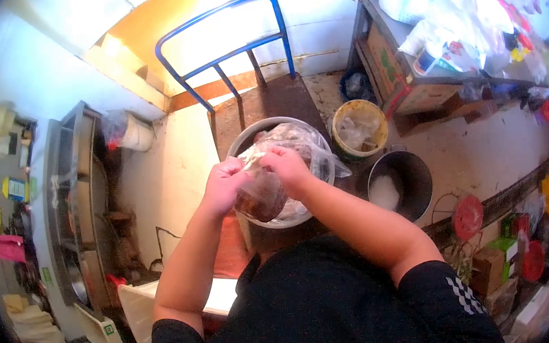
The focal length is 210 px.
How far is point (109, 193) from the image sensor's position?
1.43 metres

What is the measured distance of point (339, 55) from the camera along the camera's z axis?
1275mm

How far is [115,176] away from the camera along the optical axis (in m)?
1.50

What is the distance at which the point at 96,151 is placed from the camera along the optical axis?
129.0 cm

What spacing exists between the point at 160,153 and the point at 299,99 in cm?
124.2

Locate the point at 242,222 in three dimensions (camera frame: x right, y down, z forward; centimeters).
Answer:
(-17.8, 28.4, 113.7)

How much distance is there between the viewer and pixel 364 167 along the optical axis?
128.8 cm

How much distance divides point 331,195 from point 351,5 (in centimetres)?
109.1

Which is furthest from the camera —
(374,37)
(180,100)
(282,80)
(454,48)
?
(180,100)

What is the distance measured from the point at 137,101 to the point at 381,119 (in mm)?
1760

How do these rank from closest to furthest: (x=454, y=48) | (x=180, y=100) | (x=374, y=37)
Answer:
(x=454, y=48)
(x=374, y=37)
(x=180, y=100)

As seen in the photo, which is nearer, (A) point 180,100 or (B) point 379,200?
(B) point 379,200

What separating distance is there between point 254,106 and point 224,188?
995mm

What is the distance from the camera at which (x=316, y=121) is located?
118.8cm

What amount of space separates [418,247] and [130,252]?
1970 mm

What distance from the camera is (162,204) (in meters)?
1.58

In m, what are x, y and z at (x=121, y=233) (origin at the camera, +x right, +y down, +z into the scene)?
(-1.372, 0.581, 1.440)

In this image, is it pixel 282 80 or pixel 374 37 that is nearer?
pixel 374 37

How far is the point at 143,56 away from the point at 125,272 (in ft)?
7.42

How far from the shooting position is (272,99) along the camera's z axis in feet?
4.10

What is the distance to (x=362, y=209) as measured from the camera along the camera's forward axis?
1.075 feet

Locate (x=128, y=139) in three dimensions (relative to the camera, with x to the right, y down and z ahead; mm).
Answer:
(-1223, -252, 1422)

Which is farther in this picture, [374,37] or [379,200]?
[379,200]
